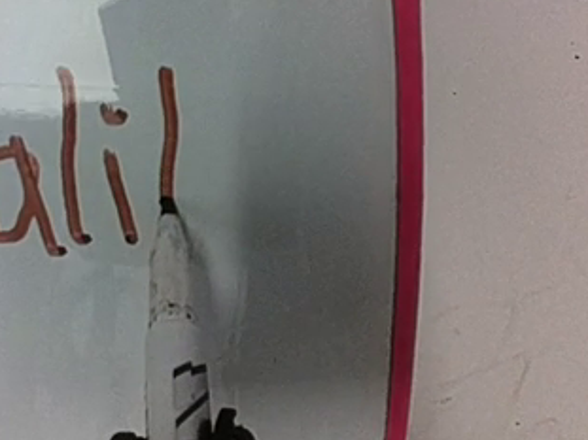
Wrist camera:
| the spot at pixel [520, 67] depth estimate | 428 millimetres. |
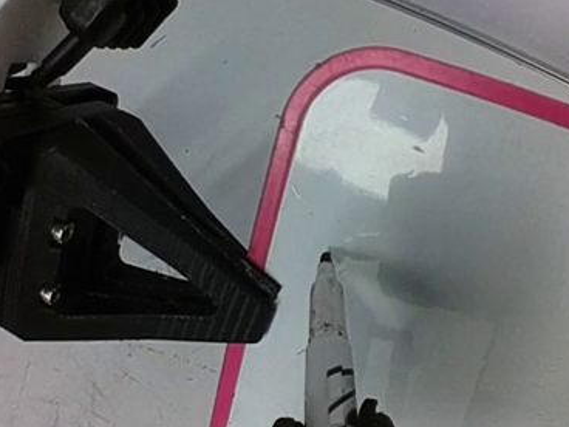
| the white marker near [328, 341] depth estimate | 106 millimetres. |
